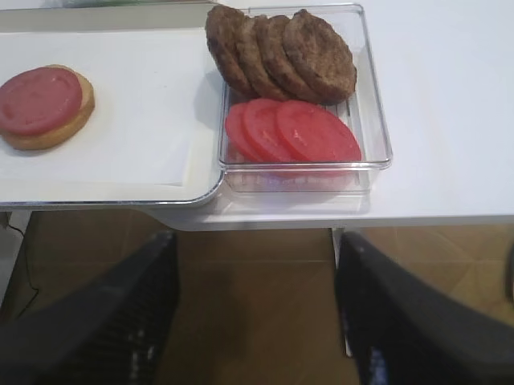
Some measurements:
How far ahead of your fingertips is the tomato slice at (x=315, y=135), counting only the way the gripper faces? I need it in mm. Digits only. 214
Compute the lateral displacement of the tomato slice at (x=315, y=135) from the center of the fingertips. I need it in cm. right by 4.9
